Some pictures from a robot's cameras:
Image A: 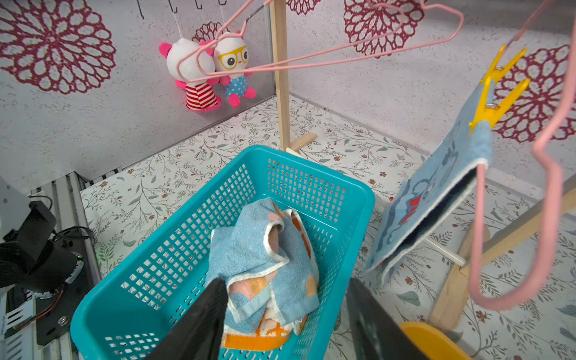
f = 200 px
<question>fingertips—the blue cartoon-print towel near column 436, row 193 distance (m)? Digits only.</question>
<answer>0.176</answer>
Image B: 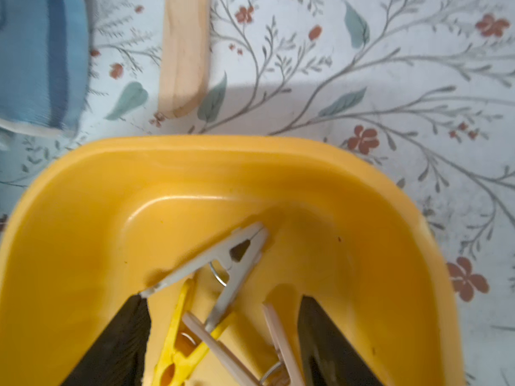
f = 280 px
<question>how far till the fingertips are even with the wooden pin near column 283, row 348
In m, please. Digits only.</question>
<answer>0.018</answer>
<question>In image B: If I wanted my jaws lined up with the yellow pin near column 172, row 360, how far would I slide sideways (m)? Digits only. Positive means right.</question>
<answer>-0.025</answer>
